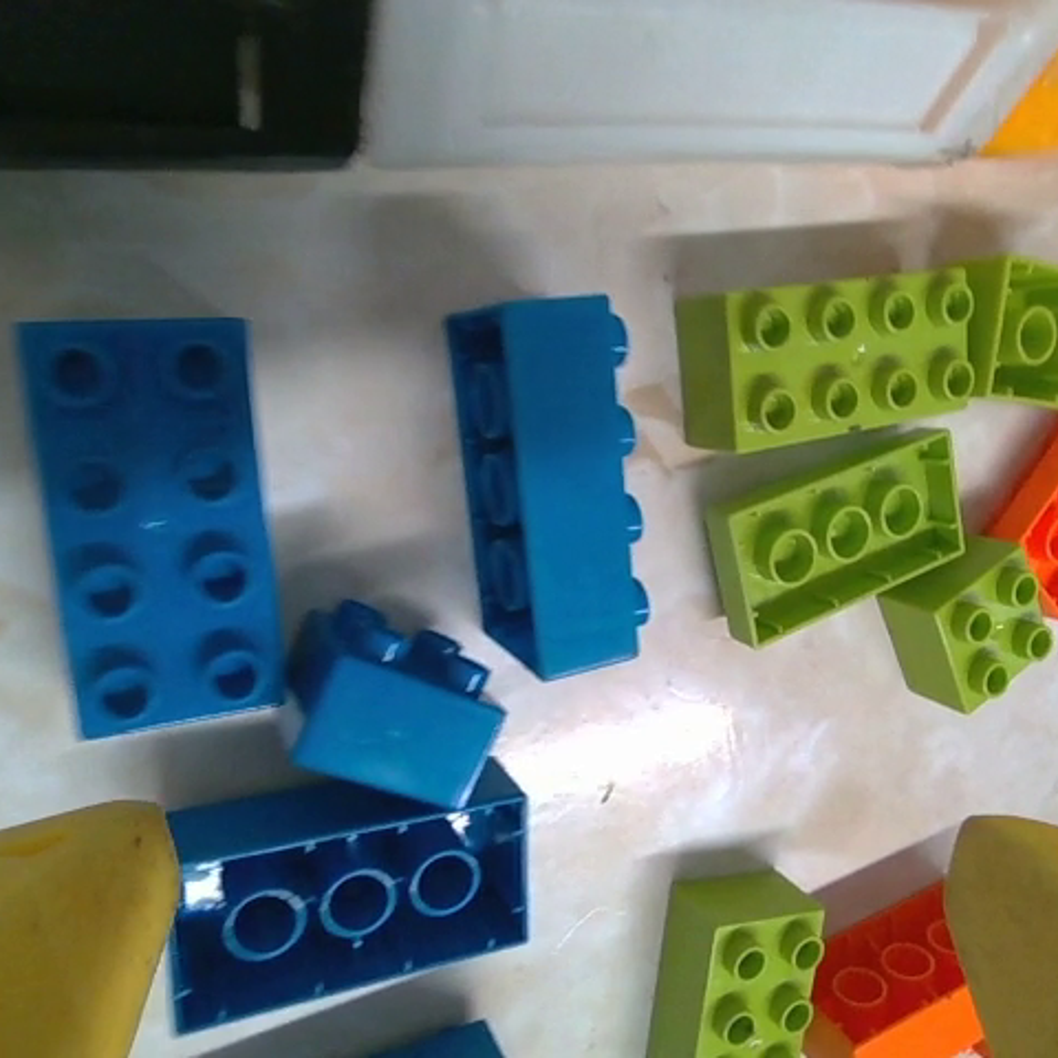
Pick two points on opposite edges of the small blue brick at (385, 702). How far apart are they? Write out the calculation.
Real size: about 3.6 cm
Endpoints: (289, 671), (494, 739)
Size in pixels = sqrt((494 - 289)^2 + (739 - 671)^2) = 216 px
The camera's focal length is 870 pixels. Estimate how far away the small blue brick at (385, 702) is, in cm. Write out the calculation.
Distance = focal length * real size / size in pixels = 870 * 3.6 / 216 = 14.5 cm
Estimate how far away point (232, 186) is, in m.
0.146
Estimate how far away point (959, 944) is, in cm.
9.3
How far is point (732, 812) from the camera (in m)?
0.213
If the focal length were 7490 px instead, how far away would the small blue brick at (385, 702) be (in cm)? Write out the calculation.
Distance = focal length * real size / size in pixels = 7490 * 3.6 / 216 = 124.8 cm
